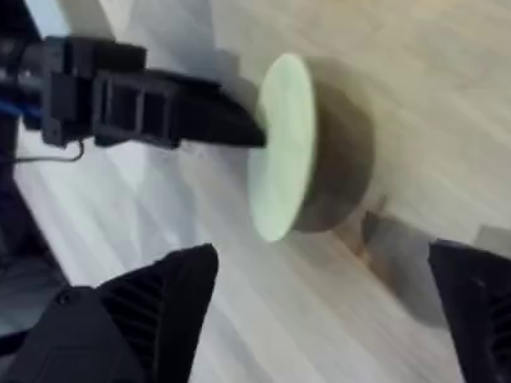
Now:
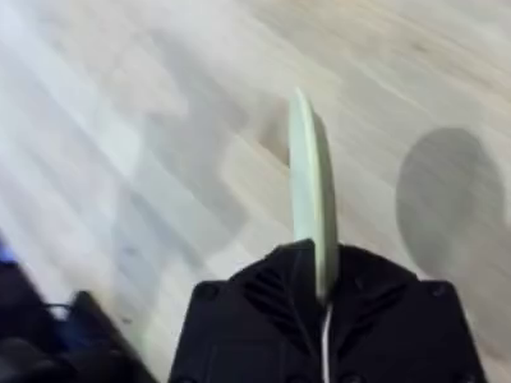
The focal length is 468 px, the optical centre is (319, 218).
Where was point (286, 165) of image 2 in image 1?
[351, 254]
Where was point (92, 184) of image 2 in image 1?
[137, 244]
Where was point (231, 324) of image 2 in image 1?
on the gripper
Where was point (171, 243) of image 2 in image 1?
[219, 331]
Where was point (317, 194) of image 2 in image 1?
moved
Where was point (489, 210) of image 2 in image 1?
out of view
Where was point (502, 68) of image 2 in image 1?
out of view
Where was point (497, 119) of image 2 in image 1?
out of view
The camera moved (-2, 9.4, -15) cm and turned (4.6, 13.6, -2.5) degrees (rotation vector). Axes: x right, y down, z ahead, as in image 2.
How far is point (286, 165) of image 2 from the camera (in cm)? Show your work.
Same point in image 1: (351, 254)
Lens distortion: small
Without the rotation = (351, 254) rotated by (-4.6, -13.6, 2.5) degrees = (236, 292)
Shift in y = 292 - 165 = 127 px
Pixels from centre = 292 - 218 = 74 px
Depth = (focal length * move down - pixels from centre * move ahead) / shift = (468 * 9.4 - 74 * (-15)) / 127 = (4399.2 - (-1110)) / 127 = 5509.2 / 127 = 43.4 cm
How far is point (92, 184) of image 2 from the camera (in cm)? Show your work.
Same point in image 1: (137, 244)
Lens distortion: small
Without the rotation = (137, 244) rotated by (-4.6, -13.6, 2.5) degrees = (-11, 276)
Shift in x = -11 - 92 = -103 px
Pixels from centre = -11 - 319 = -330 px
Depth = (focal length * move right - pixels from centre * move ahead) / shift = (468 * (-2) - (-330) * (-15)) / (-103) = (-936 - 4950) / (-103) = -5886 / (-103) = 57.1 cm
